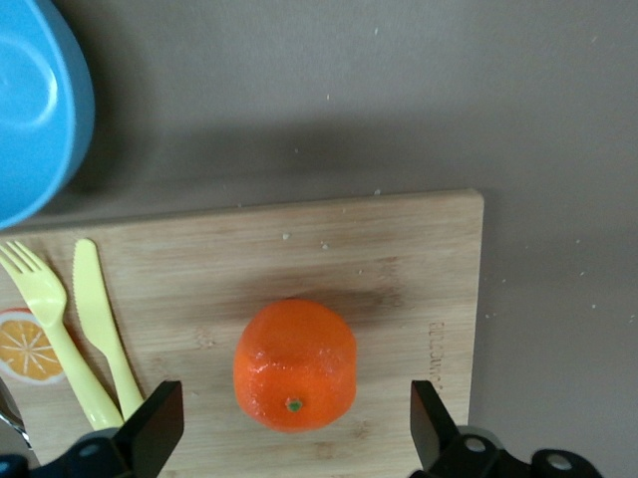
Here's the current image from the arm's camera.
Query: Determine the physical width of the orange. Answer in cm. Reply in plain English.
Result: Approximately 6.7 centimetres.
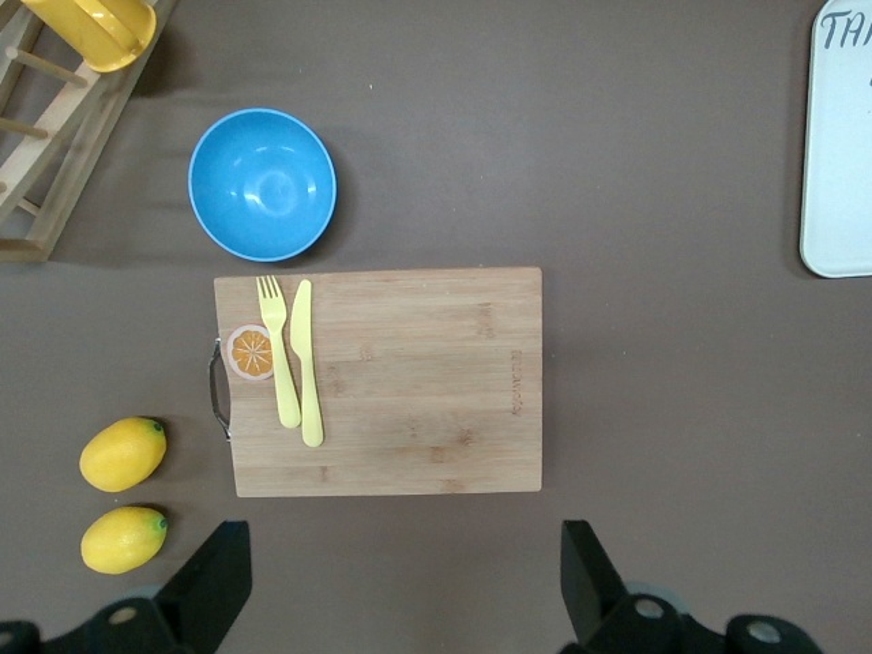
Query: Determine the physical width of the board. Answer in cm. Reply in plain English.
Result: Approximately 32.2 centimetres.
